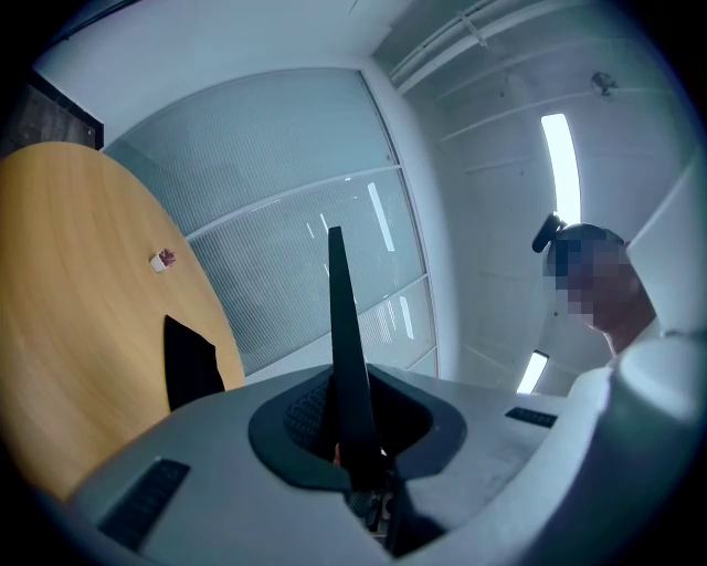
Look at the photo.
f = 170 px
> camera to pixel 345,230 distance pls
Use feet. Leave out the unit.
4.0
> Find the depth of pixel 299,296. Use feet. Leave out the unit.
3.9
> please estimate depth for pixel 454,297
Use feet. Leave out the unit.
6.5
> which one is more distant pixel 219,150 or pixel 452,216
pixel 452,216
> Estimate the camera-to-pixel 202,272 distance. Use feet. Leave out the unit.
2.3
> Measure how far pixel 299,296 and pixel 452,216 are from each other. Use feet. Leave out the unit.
6.1
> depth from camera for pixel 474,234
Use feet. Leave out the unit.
6.2
